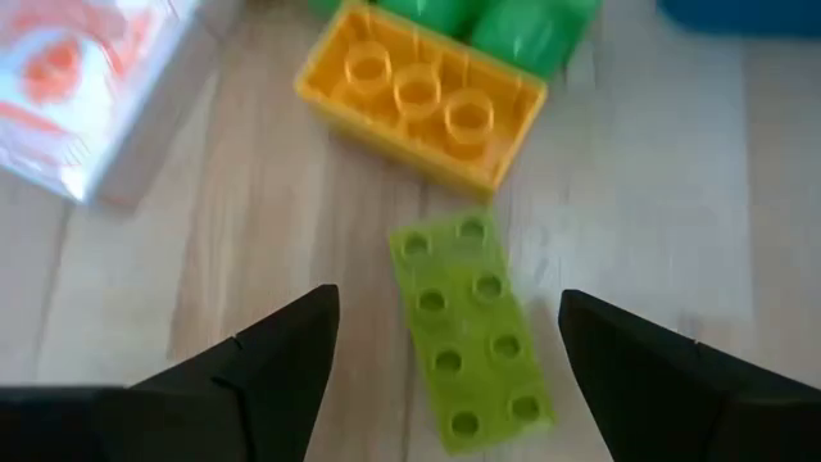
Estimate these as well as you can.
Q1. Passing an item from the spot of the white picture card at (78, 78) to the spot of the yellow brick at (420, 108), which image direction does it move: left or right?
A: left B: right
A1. B

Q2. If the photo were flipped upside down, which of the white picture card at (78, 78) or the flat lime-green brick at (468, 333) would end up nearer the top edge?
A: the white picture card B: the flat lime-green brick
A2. B

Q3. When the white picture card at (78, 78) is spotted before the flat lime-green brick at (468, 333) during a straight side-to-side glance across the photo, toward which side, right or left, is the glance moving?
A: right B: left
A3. A

